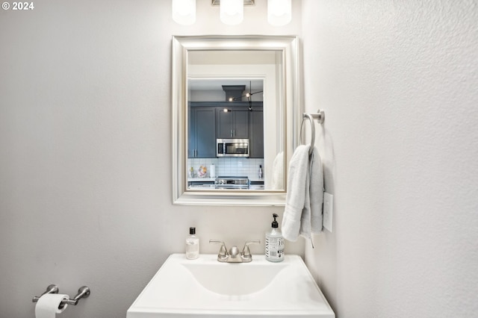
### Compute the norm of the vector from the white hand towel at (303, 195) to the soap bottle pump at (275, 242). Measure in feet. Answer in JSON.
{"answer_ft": 1.1}

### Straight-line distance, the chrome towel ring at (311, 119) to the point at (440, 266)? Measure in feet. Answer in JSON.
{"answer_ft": 2.0}

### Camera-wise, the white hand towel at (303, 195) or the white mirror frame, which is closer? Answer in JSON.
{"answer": "white hand towel"}

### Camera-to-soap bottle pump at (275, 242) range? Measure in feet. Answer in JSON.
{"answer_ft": 4.0}

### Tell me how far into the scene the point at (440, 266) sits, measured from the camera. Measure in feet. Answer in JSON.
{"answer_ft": 1.8}

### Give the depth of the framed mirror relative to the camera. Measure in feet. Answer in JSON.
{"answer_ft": 4.4}

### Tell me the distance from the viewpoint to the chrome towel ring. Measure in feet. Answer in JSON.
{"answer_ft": 3.3}

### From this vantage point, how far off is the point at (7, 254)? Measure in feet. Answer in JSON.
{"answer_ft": 4.4}

